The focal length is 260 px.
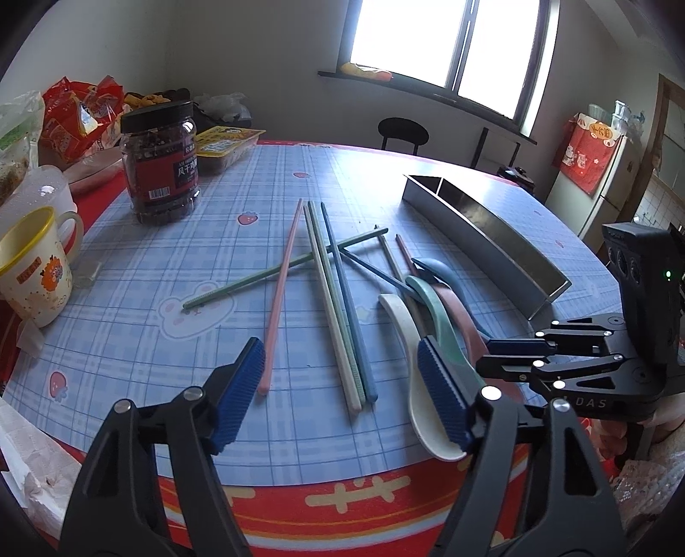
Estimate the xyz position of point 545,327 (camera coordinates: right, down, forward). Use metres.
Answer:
(0.237, 0.061, 0.237)

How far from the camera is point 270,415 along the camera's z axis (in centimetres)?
14.1

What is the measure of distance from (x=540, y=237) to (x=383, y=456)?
52.3 centimetres

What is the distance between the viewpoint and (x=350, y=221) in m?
0.323

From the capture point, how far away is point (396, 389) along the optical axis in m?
0.169

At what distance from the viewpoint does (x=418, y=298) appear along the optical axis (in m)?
0.221

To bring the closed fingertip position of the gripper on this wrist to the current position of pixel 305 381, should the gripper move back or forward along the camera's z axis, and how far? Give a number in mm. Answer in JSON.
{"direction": "forward", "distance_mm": 33}

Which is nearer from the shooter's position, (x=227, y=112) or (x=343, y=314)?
(x=343, y=314)

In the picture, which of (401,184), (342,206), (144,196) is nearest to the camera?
(144,196)

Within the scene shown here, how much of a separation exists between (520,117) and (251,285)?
2.137 metres

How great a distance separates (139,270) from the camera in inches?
7.98

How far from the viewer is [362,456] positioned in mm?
131

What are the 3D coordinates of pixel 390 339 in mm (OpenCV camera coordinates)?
(37, 51, 200)

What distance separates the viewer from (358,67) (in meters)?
0.987

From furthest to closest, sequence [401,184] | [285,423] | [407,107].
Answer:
[407,107] > [401,184] > [285,423]

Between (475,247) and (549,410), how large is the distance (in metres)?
0.268

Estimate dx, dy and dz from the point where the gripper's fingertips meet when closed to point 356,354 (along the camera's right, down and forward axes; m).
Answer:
(0.010, 0.020, 0.048)

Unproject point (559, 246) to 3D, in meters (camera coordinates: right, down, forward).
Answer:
(0.472, -0.062, 0.429)

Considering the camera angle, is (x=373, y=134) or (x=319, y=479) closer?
(x=319, y=479)

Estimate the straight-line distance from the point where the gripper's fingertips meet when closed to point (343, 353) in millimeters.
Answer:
48

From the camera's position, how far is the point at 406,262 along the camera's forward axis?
0.280 meters

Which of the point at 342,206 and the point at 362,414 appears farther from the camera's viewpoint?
the point at 342,206

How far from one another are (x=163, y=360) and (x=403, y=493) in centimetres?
18.1

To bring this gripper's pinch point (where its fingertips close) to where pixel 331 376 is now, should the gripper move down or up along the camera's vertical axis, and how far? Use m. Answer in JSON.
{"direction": "down", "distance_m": 0.034}

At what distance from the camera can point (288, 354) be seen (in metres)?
0.177

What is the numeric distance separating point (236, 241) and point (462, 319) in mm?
229

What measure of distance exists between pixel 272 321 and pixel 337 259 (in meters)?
0.088
